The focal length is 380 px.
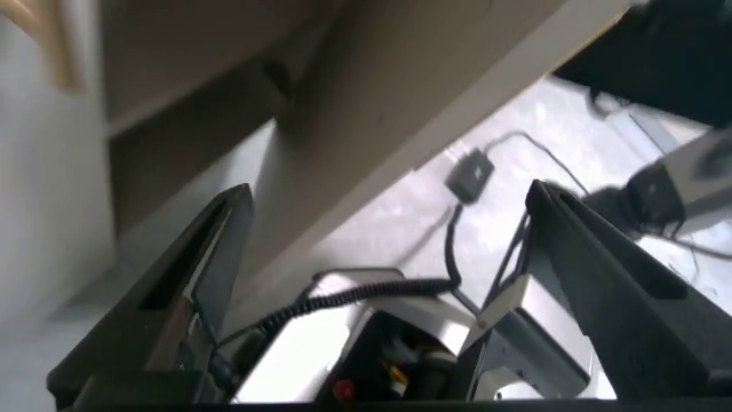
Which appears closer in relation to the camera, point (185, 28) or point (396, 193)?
point (185, 28)

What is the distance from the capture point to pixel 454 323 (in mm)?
604

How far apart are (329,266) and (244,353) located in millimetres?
355

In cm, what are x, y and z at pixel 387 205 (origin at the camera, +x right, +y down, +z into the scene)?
(5.6, -1.4, 97.6)

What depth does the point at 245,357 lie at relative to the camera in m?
0.47

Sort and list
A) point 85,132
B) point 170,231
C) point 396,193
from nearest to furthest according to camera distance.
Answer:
point 85,132 → point 170,231 → point 396,193

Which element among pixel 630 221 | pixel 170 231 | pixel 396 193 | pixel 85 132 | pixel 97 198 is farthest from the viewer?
pixel 396 193

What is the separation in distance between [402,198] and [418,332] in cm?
48.8

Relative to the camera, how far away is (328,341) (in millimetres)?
512

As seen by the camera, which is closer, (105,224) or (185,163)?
(105,224)

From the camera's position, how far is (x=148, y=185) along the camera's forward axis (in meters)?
0.56

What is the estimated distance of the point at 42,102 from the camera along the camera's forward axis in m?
0.19

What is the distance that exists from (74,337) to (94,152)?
42.3cm

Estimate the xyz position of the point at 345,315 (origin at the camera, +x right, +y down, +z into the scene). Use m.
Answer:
(-0.028, 0.151, 0.538)

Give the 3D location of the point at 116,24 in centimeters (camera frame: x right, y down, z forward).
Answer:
(-23.3, -17.4, 34.2)

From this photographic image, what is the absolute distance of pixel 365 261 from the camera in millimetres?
872

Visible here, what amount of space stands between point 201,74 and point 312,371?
379mm

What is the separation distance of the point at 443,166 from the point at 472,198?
0.450 feet

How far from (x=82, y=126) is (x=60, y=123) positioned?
23 millimetres

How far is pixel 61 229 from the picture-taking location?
316mm

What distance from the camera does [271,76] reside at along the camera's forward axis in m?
0.67

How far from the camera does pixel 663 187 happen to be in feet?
1.51
